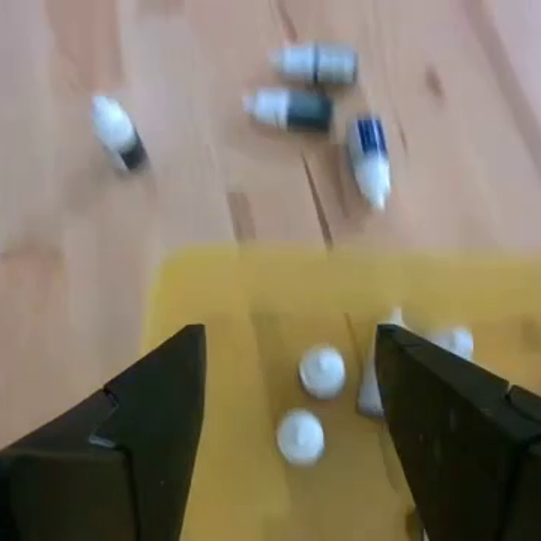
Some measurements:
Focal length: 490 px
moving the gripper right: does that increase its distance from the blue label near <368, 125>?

No

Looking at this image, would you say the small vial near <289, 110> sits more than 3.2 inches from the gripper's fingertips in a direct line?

Yes

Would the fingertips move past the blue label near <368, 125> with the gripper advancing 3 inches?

No

